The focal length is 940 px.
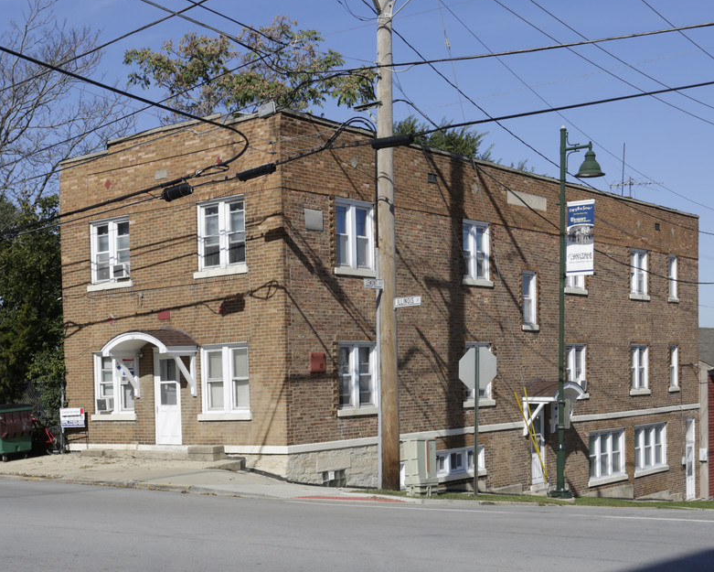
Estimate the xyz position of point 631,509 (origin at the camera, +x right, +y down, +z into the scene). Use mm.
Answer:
(4851, 3945, 16657)

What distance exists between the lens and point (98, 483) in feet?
60.2

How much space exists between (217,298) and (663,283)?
1825 cm

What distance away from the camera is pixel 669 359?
1315 inches

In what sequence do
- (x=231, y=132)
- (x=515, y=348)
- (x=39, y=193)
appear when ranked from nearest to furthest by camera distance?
(x=231, y=132), (x=515, y=348), (x=39, y=193)

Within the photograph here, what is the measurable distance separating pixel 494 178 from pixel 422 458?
9.99m

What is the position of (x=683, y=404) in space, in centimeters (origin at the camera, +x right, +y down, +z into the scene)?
(1180, 430, 3405)

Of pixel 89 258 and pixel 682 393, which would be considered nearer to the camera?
pixel 89 258

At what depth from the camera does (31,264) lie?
90.8ft

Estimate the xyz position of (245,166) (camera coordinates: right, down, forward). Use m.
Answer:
(-2.41, -2.59, 20.43)

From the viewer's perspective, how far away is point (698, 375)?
35.3 meters

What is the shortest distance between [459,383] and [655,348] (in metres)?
11.3

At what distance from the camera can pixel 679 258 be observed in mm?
33957

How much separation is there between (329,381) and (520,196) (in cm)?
915

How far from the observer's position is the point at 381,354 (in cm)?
1801

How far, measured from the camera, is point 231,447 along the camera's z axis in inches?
810

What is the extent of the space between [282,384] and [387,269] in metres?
3.54

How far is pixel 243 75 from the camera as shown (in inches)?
1414

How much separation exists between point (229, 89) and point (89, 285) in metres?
16.3

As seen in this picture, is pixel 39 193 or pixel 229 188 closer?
pixel 229 188

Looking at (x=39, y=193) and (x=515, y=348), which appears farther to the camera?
(x=39, y=193)

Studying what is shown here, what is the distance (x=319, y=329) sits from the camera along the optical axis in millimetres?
20461

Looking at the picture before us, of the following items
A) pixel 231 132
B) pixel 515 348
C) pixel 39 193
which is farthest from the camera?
pixel 39 193
